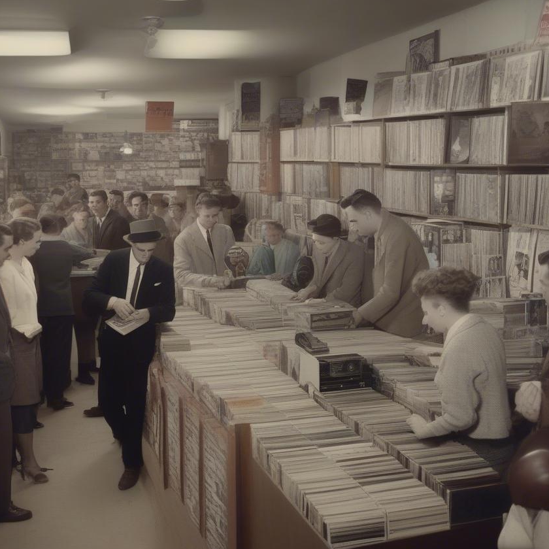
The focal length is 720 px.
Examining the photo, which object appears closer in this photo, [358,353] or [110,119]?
[358,353]

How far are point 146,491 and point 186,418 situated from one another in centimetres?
141

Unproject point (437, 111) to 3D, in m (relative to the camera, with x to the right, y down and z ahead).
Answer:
(1.10, -1.10, 4.89)

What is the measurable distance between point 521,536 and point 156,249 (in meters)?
6.14

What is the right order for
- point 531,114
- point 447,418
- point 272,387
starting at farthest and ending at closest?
point 531,114, point 272,387, point 447,418

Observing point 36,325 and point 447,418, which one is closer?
point 447,418

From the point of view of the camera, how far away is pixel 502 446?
2117 millimetres

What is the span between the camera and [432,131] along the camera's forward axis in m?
5.06

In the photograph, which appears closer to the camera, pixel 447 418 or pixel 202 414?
pixel 447 418

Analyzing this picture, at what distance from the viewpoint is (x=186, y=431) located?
302 cm

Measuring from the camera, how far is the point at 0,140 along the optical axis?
50.0ft

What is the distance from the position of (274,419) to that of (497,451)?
2.27 feet

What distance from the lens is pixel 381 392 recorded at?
2.60 meters

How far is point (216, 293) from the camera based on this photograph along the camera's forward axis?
431 centimetres

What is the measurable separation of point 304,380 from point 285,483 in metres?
0.78

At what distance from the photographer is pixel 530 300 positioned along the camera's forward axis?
10.3ft

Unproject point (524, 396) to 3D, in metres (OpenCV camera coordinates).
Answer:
(0.76, 0.37, 2.21)

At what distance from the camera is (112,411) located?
4.24 meters

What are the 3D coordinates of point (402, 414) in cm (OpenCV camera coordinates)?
(42, 45, 235)

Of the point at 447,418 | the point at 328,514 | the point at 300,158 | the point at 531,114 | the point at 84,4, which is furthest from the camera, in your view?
the point at 300,158

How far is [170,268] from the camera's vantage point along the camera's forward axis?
4195mm

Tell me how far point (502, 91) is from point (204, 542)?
2.97 metres

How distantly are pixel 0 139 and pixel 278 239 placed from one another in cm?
1127
